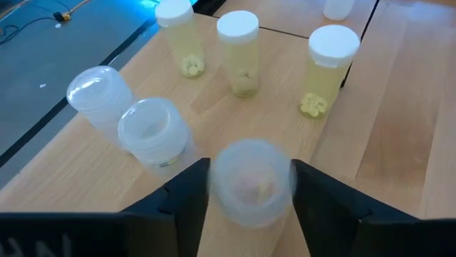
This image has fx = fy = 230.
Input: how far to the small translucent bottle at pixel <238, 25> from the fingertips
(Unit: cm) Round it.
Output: Roughly 9 centimetres.
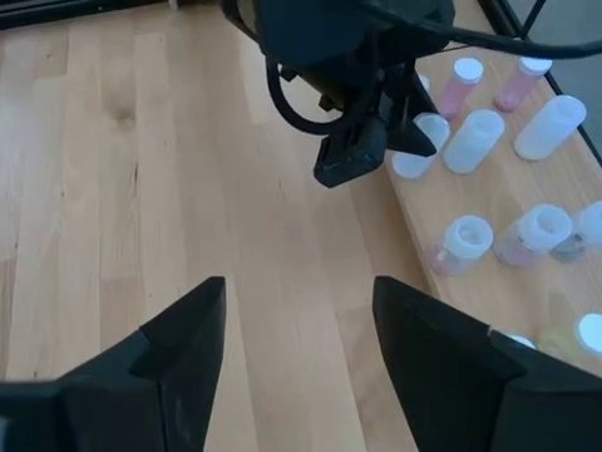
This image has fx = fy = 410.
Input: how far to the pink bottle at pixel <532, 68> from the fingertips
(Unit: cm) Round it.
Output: Roughly 39 centimetres.
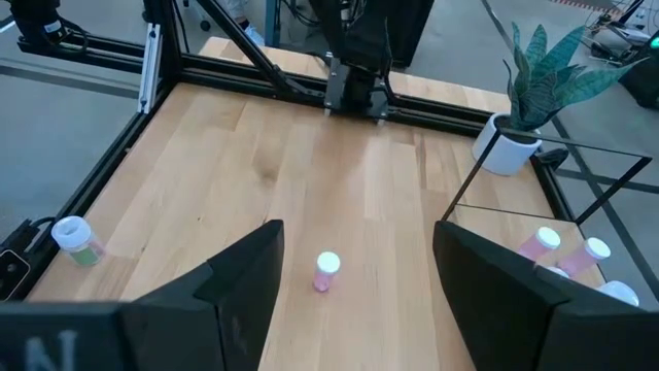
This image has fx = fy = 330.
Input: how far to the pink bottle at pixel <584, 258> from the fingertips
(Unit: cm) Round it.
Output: Roughly 44 centimetres.
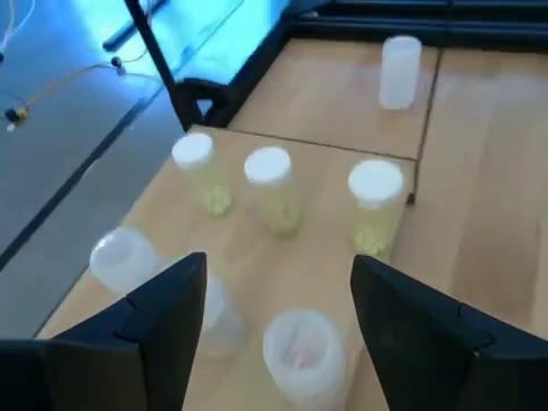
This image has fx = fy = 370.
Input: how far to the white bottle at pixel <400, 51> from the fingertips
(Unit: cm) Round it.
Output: Roughly 29 centimetres.
